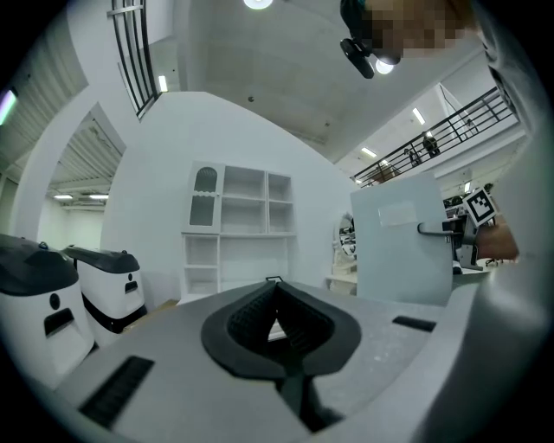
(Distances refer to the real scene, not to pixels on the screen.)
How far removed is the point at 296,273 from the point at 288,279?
15.7 centimetres

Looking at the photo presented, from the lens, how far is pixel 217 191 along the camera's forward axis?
1022 millimetres

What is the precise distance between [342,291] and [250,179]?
5.213 ft

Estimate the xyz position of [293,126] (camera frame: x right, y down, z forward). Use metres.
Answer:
(0.574, -3.119, 3.793)

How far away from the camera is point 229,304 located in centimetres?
6.8

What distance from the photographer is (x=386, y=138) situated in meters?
3.79

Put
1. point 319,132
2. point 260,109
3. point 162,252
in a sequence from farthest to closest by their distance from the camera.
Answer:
point 319,132, point 260,109, point 162,252

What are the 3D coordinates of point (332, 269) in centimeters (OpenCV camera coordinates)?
(73.9, 64.1, 155.7)

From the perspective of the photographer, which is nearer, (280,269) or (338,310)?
(338,310)

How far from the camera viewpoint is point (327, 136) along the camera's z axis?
167.65 inches

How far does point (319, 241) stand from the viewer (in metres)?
1.56

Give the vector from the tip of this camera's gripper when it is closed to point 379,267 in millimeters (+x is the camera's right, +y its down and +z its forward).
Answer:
(272, 75, 177)

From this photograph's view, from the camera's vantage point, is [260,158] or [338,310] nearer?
[338,310]

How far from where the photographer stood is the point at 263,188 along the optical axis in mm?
1250

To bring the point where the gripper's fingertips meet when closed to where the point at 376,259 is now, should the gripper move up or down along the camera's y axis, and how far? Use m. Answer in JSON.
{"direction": "down", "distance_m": 0.054}

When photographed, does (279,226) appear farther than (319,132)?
No

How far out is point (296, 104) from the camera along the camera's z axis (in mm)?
3058

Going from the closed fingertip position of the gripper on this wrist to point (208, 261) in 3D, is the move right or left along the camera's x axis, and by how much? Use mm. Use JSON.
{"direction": "left", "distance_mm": 620}

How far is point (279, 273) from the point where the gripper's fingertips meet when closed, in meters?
1.31

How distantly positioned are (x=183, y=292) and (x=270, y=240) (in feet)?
3.04

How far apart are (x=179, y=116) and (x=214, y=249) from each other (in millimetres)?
1818

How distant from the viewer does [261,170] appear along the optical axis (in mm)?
1238

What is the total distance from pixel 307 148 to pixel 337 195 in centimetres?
89.5

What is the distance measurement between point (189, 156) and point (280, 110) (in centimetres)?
345.5

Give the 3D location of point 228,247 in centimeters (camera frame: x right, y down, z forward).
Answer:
(-44.7, 25.7, 119.7)

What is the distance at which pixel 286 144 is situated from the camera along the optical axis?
177.3 cm

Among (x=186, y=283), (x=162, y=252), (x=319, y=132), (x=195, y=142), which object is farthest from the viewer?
(x=319, y=132)
